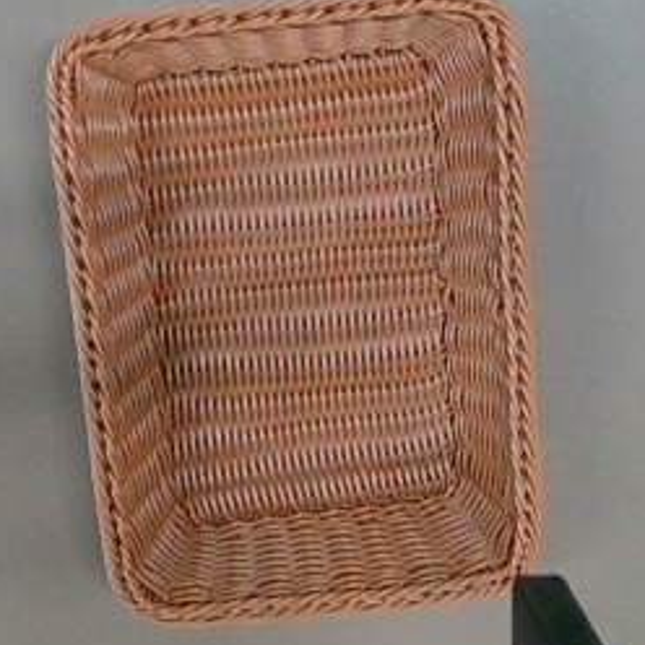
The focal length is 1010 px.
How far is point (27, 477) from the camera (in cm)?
62.2
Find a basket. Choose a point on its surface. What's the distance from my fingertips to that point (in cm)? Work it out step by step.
Where the fingertips would meet: pixel (218, 596), depth ≈ 16.4 cm
Basket: pixel (292, 175), depth ≈ 58.4 cm
Ahead = object depth - fingertip depth = 58.4 - 16.4 = 42.0 cm
Right of the fingertips ≈ 1.6 cm
Down from the fingertips ≈ -9.1 cm
Distance = √(ahead² + right² + down²) = √(42.0² + 1.6² + (-9.1)²) = 43.0 cm
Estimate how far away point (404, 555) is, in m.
0.587
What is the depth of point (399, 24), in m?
0.531
